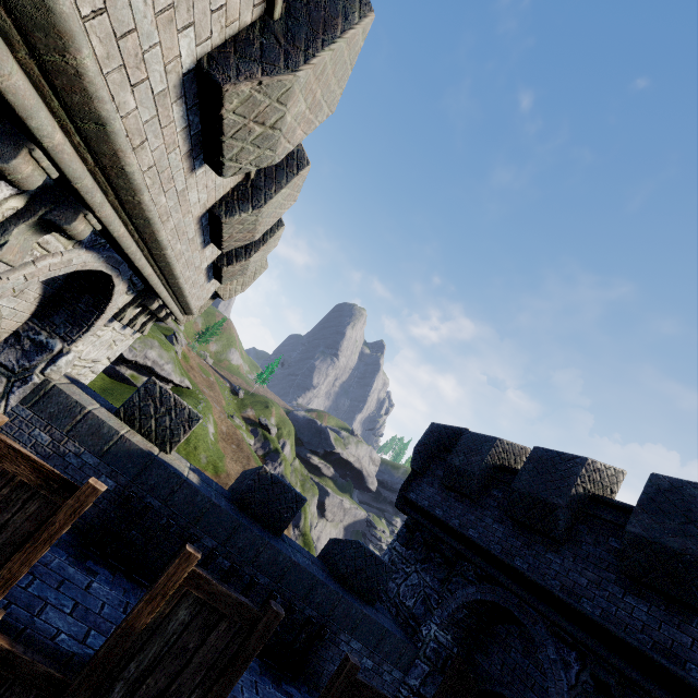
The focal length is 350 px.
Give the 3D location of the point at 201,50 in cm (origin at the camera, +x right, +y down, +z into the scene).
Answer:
(-113, -229, 268)

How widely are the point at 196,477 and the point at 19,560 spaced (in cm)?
471

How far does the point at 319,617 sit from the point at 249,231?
784 cm

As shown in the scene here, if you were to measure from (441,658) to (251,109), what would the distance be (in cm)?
1105

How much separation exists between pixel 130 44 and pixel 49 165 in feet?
3.39

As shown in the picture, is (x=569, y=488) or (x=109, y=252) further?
(x=569, y=488)

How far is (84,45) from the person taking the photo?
189 cm

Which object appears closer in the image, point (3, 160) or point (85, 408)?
point (3, 160)

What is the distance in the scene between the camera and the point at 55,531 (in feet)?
9.22

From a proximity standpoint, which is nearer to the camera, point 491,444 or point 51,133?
point 51,133

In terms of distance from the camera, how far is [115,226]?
3.66 meters

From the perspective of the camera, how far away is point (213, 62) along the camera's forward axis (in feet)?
9.04

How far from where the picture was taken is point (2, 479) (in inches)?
108

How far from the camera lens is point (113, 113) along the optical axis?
7.84ft

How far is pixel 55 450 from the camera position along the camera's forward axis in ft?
19.7

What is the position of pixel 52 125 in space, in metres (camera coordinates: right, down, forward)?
(-1.92, -1.45, 2.26)

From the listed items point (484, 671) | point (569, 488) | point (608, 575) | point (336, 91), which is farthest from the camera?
point (484, 671)

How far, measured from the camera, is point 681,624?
16.6 feet

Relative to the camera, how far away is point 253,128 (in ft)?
11.2

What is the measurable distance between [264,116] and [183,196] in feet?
5.14

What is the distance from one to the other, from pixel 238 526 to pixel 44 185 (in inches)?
246

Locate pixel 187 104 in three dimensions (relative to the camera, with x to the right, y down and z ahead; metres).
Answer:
(-1.40, -2.11, 3.01)

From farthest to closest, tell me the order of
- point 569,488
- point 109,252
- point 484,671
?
point 484,671, point 569,488, point 109,252
